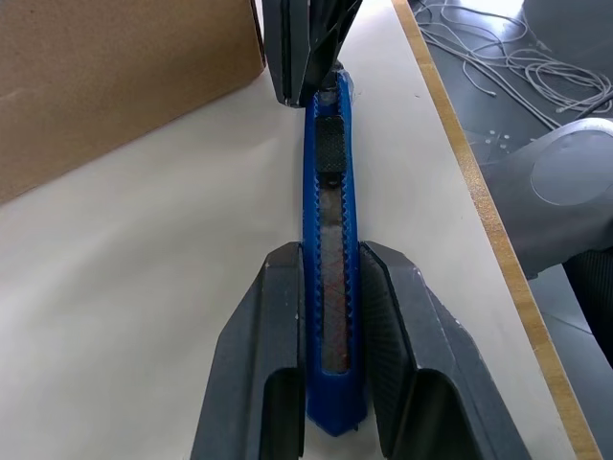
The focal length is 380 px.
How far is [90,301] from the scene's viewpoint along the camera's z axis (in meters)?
0.117

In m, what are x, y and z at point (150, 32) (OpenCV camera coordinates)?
(-0.048, -0.061, 0.114)

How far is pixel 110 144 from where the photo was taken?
0.438 ft

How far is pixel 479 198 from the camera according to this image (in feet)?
0.394

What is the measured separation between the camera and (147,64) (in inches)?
4.75

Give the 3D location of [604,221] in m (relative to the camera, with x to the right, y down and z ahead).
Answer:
(0.199, -0.006, 0.247)

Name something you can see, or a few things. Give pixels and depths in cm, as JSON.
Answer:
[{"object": "cutter", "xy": [328, 193], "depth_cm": 10.5}]

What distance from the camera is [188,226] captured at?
0.414ft

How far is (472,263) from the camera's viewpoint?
0.109 meters

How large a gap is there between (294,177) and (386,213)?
0.034 metres

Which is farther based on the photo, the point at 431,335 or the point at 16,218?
the point at 16,218

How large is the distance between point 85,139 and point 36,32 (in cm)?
3.5

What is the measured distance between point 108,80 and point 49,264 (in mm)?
66

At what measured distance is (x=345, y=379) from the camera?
0.081 metres

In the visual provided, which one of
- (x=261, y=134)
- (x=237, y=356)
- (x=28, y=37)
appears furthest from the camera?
(x=261, y=134)

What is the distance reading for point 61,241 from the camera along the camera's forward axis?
0.438 ft

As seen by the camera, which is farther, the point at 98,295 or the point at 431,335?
the point at 98,295

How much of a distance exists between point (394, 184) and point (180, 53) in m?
0.083
